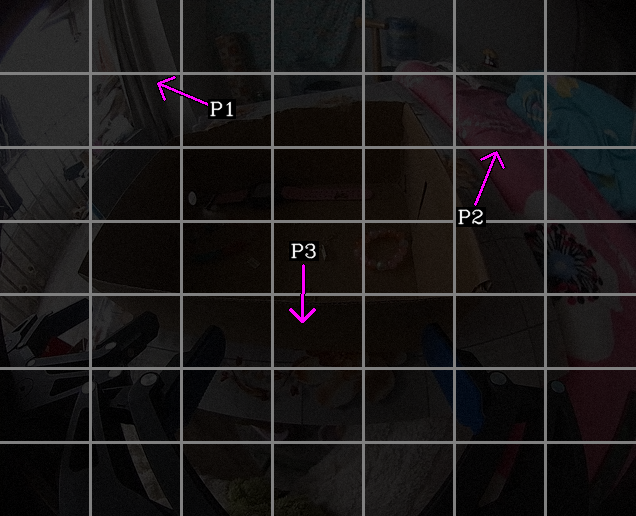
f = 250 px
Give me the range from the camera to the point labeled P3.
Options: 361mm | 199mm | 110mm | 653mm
110mm

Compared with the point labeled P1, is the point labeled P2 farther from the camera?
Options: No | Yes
No

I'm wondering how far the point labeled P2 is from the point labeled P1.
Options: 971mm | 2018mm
2018mm

